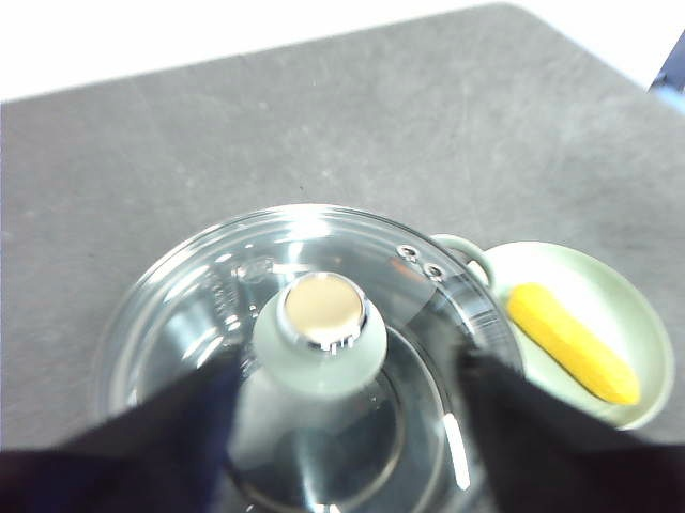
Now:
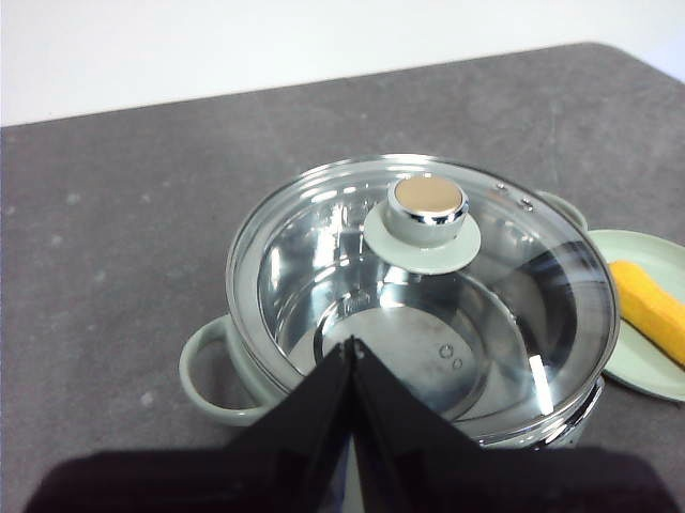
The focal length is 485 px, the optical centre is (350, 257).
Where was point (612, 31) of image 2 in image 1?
out of view
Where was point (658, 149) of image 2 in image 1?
[567, 133]
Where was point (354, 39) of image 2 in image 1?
[246, 11]
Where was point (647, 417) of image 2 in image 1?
hidden
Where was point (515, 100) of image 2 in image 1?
[425, 80]
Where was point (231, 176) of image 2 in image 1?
[111, 197]
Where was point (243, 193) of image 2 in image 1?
[127, 220]
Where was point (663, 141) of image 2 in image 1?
[571, 124]
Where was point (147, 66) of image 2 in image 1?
out of view
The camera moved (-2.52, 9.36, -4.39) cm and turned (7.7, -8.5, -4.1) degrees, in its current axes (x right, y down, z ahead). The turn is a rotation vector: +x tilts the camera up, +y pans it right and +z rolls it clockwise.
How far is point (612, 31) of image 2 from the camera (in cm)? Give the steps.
Match in image 1: out of view, so can't triangulate
Depth by eye ≈ 95.6 cm
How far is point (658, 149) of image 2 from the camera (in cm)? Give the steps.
Match in image 1: (567, 133)
Lens distortion: small
Corrected for the turn = (567, 133) rotated by (-7.7, 8.5, 4.1) degrees = (660, 212)
Disparity in y = 212 - 149 = 63 px
Pixels from centre = 212 - 257 = -45 px
Depth = (focal length · move down - pixels from centre · move ahead) / disparity = (485 · 9.36 - (-45) · (-4.39)) / 63 = (4539.6 - 197.55) / 63 = 4342.05 / 63 = 68.9 cm
